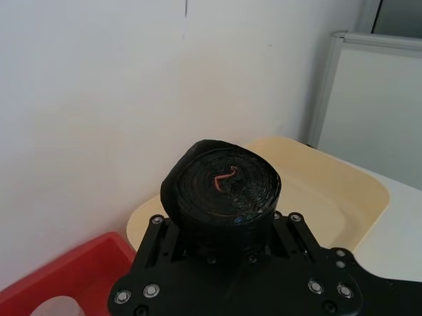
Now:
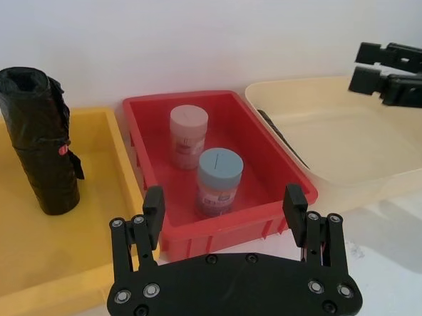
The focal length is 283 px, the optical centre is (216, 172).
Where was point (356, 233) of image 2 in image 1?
out of view
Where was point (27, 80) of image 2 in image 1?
out of view
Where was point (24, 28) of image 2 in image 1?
out of view
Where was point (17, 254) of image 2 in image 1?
out of view
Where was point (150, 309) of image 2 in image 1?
on the gripper
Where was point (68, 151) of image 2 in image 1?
out of view
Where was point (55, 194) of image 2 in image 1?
out of view
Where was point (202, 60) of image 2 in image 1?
[55, 223]
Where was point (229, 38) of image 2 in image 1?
[79, 186]
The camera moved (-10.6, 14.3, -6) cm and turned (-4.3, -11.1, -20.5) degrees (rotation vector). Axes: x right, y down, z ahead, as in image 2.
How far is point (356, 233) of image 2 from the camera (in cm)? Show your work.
In image 1: out of view, so can't triangulate
Depth by eye ≈ 37.0 cm
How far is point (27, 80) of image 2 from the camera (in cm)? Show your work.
In image 1: out of view, so can't triangulate
Depth by eye ≈ 24.1 cm
